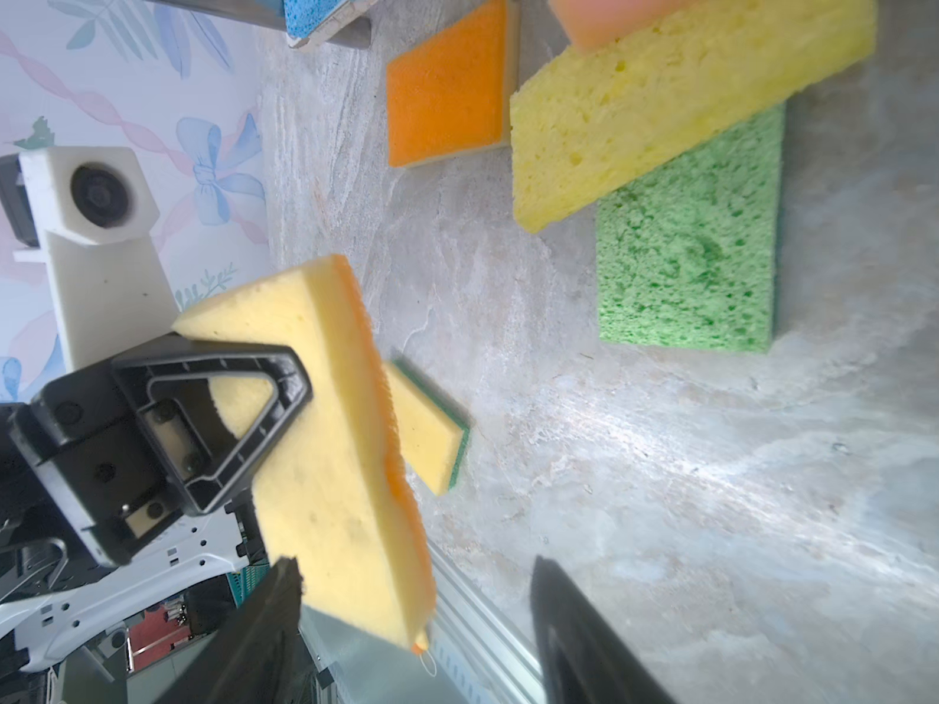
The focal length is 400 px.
Tell me which is closer to the gripper's fingertips, the green sponge @ (687,245) or the orange-faced sponge @ (447,86).
A: the orange-faced sponge
B: the green sponge
B
Destination is the coarse yellow sponge @ (675,104). Moving the orange-faced sponge @ (447,86) there: closer to the camera or farther from the camera?
A: closer
B: farther
A
Compared with the coarse yellow sponge @ (675,104), is the orange-faced sponge @ (447,86) further right or left in the photo?
A: right
B: left
B
vertically in the picture, does the green sponge @ (687,245) go down or up to reach the coarse yellow sponge @ (675,104)?
A: up
B: down
A
